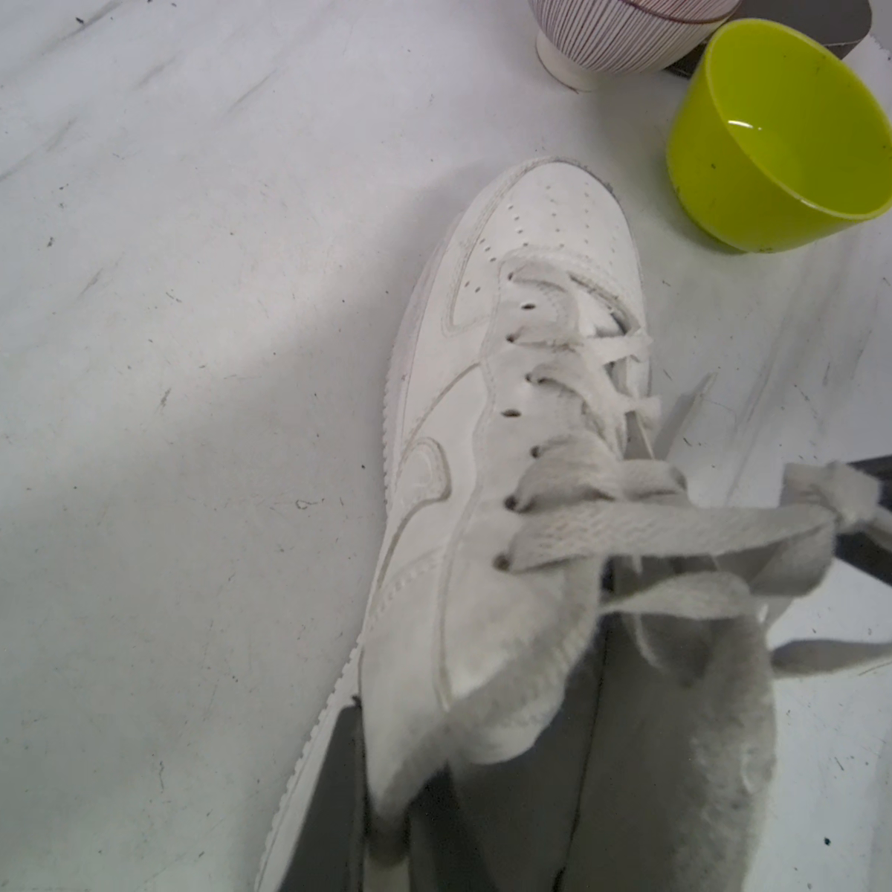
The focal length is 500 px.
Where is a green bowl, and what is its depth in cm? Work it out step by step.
Position in the image: (739, 207)
Edges: (743, 252), (832, 54)
Span in pixels = sqrt((832 - 743)**2 + (252 - 54)**2) = 217 px
True span ~ 11.1 cm
Distance from the camera = focal length * true span / span in pixels = 500 * 11.1 / 217 = 25.6 cm
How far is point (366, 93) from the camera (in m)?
0.238
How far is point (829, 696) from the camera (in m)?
0.207
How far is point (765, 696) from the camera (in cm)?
7.8
